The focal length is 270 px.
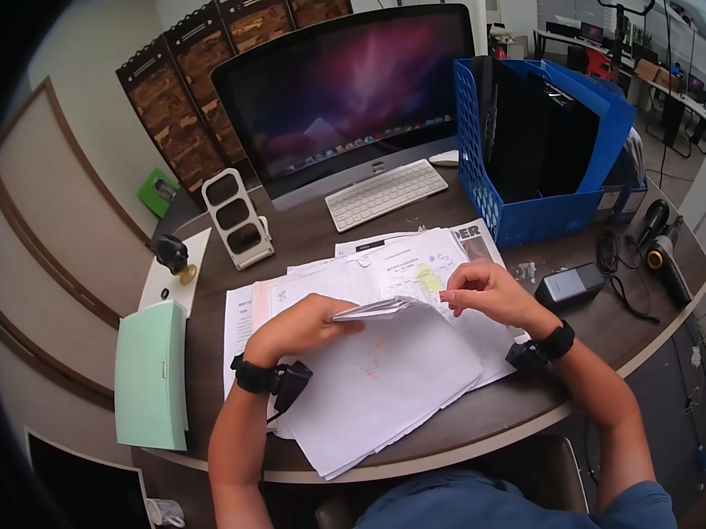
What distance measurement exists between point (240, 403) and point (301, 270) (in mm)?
300

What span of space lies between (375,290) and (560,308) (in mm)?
334

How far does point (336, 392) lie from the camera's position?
36.1cm

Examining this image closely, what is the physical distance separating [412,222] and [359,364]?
330mm

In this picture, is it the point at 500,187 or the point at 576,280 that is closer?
the point at 576,280

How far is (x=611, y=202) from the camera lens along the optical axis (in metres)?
0.371

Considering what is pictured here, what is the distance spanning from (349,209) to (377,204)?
6.7cm

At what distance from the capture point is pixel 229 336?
510mm

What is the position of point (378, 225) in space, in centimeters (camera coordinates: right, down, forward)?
(5.4, -8.4, 58.2)

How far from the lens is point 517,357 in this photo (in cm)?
28.6

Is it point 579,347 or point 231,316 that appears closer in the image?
point 579,347

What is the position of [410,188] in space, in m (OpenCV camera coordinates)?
(0.133, -0.181, 0.612)

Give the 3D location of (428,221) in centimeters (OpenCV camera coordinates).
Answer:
(16.0, -9.3, 56.0)

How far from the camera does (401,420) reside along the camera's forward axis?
0.327 metres

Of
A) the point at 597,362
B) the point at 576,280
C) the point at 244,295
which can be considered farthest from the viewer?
the point at 244,295

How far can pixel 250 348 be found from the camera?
296 mm

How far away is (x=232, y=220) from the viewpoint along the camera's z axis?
1.923 ft

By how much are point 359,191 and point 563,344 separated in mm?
540

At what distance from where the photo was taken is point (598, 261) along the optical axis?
374 mm

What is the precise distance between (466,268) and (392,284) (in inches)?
6.47

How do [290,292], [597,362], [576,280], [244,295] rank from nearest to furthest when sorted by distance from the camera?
1. [597,362]
2. [576,280]
3. [290,292]
4. [244,295]

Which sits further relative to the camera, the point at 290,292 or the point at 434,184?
the point at 434,184

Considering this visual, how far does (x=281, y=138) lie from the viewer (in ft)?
2.686
